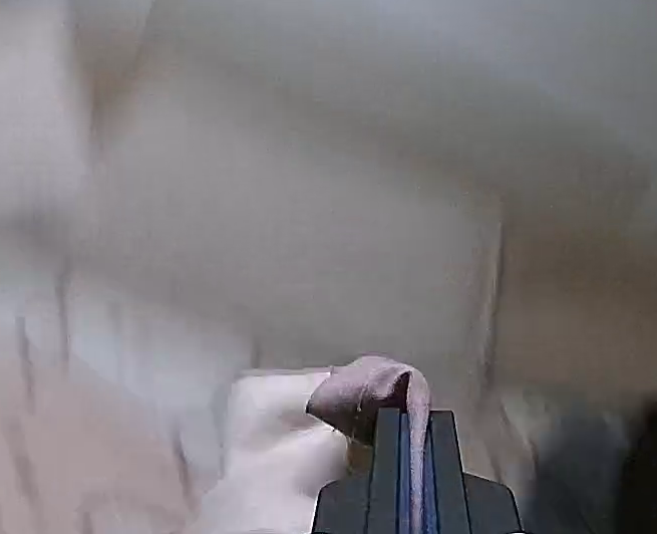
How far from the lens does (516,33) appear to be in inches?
44.89

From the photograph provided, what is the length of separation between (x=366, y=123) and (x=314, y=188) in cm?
32.2

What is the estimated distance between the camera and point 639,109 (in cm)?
120.0

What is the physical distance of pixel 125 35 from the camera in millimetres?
1151

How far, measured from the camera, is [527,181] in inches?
50.41

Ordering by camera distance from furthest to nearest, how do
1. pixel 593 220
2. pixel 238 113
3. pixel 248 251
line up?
pixel 593 220
pixel 238 113
pixel 248 251

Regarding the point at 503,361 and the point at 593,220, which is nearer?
the point at 503,361

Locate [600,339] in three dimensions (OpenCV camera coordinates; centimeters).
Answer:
(52.9, 14.4, 112.7)

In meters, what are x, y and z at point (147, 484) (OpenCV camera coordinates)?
(-0.197, 0.227, 0.612)

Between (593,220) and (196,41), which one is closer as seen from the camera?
(196,41)

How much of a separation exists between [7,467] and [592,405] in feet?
2.89

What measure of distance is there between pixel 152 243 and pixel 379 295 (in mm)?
333

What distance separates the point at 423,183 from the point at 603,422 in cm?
60.4

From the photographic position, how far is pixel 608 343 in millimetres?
1120

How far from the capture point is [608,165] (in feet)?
4.13

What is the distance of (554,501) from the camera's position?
28.55 inches

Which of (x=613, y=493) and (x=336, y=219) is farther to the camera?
(x=336, y=219)

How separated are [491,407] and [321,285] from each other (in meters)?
0.34

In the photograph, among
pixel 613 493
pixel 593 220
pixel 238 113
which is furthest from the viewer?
pixel 593 220

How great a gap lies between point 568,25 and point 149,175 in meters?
0.86

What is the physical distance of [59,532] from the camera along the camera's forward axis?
0.52 meters

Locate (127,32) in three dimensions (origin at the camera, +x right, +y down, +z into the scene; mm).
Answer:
(-418, -467, 1149)

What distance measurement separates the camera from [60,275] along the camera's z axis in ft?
2.63
